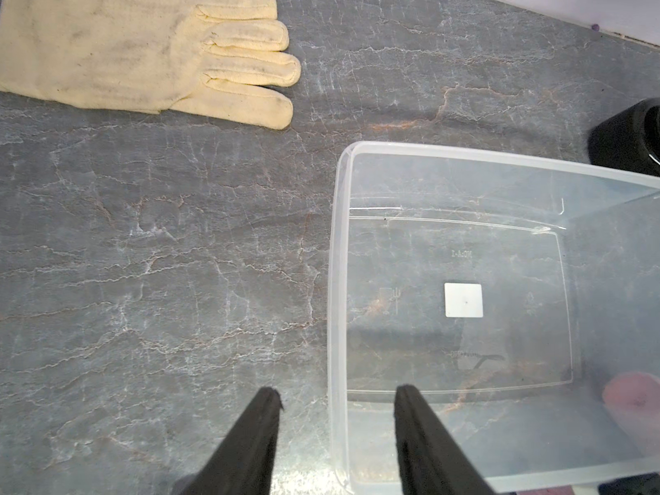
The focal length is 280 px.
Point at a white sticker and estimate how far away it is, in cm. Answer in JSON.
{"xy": [463, 300], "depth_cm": 27.2}
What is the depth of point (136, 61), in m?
0.239
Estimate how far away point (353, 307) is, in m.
0.251
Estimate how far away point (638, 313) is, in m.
0.309
